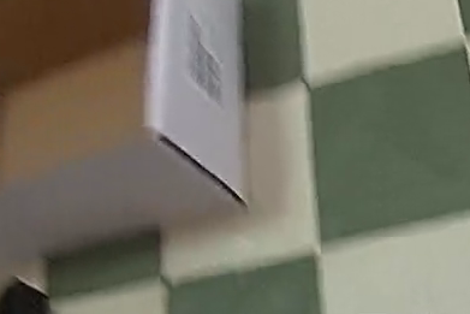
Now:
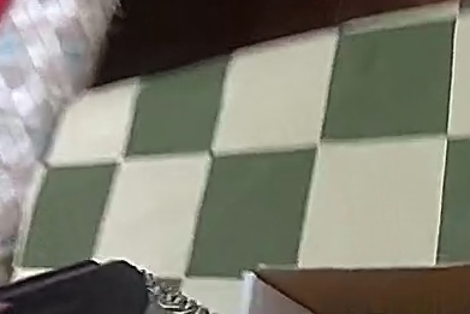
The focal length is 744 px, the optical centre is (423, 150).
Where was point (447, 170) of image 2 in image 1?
out of view
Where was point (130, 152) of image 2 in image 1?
out of view
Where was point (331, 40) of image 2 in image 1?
out of view
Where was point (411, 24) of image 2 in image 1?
out of view
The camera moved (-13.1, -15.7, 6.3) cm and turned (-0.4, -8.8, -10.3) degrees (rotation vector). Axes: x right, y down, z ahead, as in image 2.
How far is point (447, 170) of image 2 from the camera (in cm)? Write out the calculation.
Same point in image 1: out of view, so can't triangulate
Estimated depth: about 37.0 cm
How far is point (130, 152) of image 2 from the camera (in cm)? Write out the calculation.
Same point in image 1: out of view, so can't triangulate
Estimated depth: about 44.9 cm
